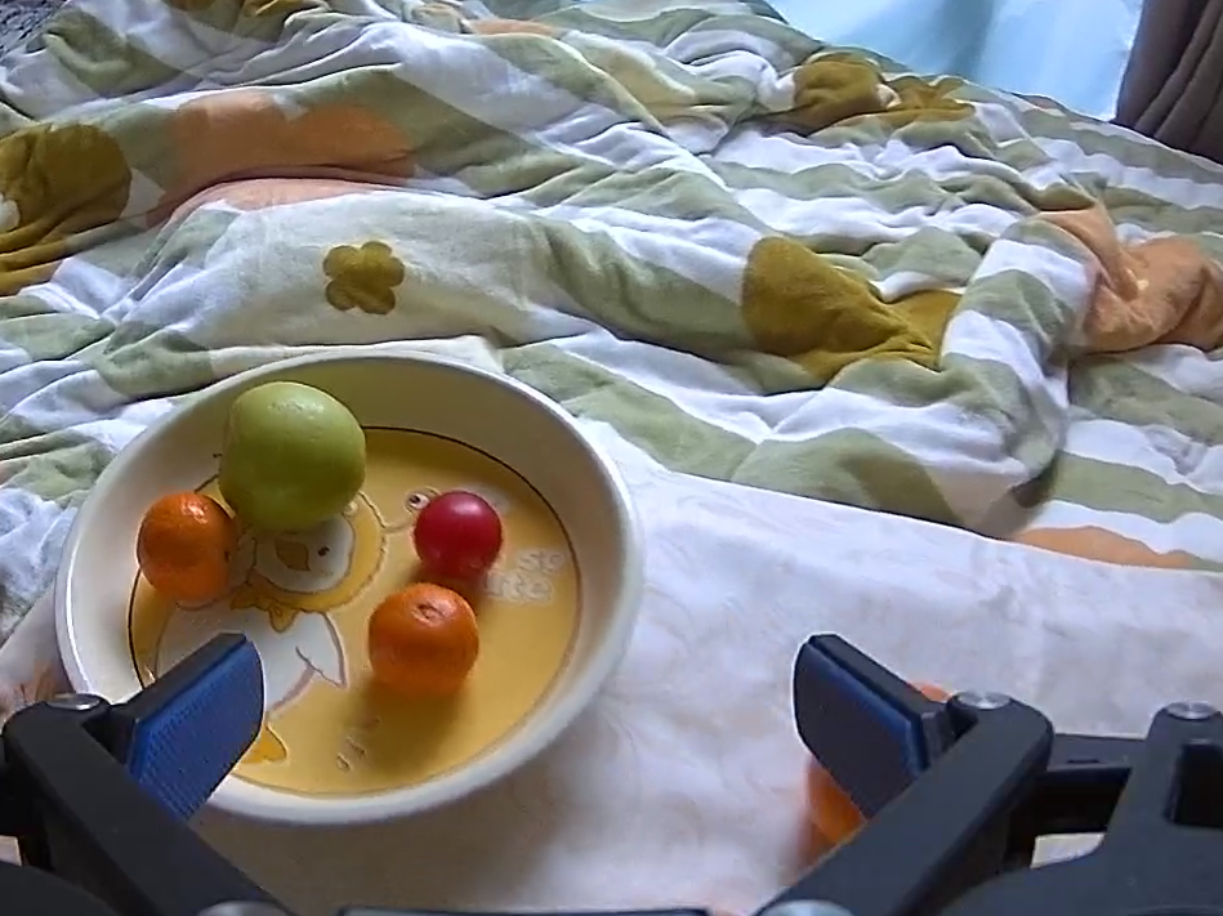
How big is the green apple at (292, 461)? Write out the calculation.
Actual size ≈ 5.1 cm
Opposite edges: (292, 383), (292, 528)
Size in pixels = 528 − 383 = 145 px
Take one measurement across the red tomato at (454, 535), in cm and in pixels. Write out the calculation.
Actual size ≈ 2.9 cm
Opposite edges: (414, 535), (501, 535)
Size in pixels = 501 − 414 = 87 px
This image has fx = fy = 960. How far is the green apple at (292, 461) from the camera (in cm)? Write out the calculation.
Depth = focal length × actual size ÷ size in pixels = 960 × 5.1 ÷ 145 = 33.8 cm
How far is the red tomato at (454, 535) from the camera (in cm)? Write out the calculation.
Depth = focal length × actual size ÷ size in pixels = 960 × 2.9 ÷ 87 = 32.0 cm
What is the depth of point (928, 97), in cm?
104.0
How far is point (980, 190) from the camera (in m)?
0.86
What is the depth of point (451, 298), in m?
0.72
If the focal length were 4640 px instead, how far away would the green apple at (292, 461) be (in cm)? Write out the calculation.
Depth = focal length × actual size ÷ size in pixels = 4640 × 5.1 ÷ 145 = 163.2 cm
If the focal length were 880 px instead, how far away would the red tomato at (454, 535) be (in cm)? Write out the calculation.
Depth = focal length × actual size ÷ size in pixels = 880 × 2.9 ÷ 87 = 29.3 cm
